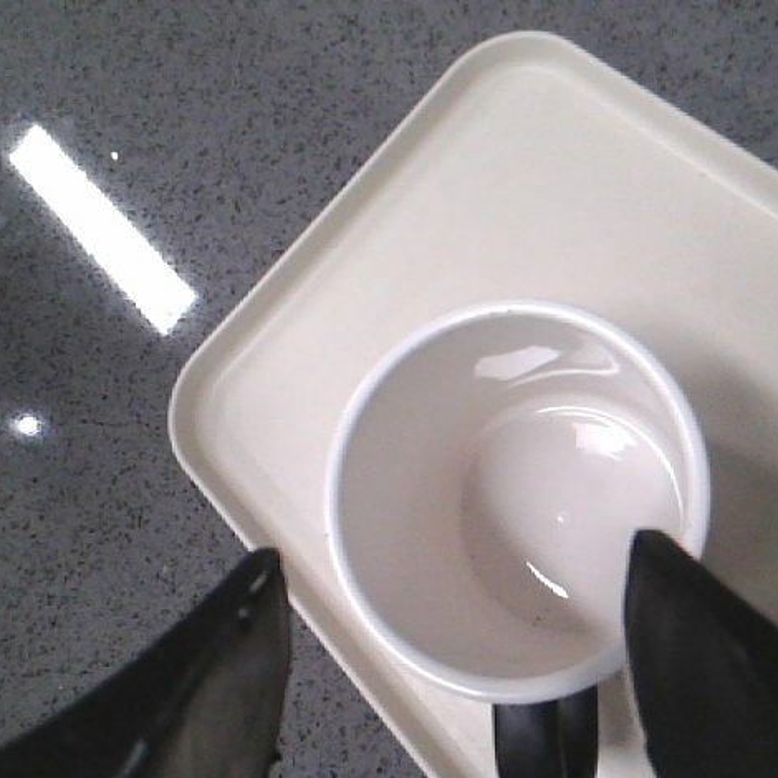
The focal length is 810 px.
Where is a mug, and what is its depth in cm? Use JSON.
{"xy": [509, 447], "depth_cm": 28.7}
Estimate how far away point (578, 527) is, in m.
0.27
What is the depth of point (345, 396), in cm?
31.5
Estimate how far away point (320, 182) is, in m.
0.35
